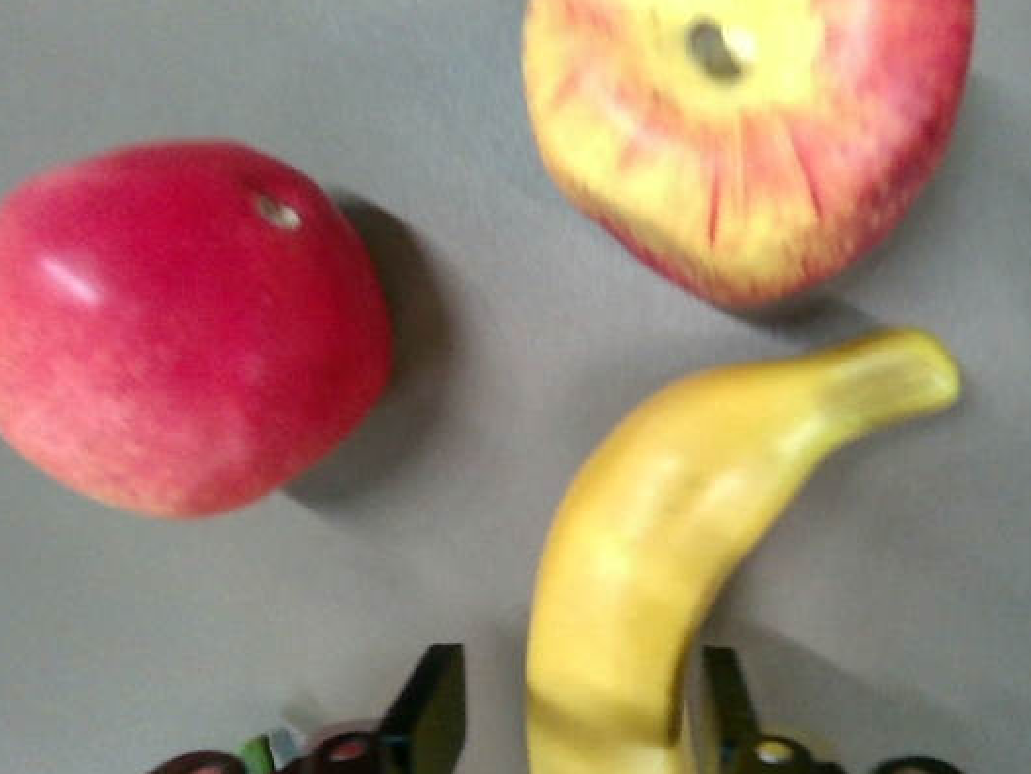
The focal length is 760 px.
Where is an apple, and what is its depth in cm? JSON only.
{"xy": [193, 320], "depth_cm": 13.3}
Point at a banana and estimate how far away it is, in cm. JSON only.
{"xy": [692, 477], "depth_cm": 14.2}
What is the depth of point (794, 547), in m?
0.173
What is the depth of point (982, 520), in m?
0.162
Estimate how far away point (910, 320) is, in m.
0.161
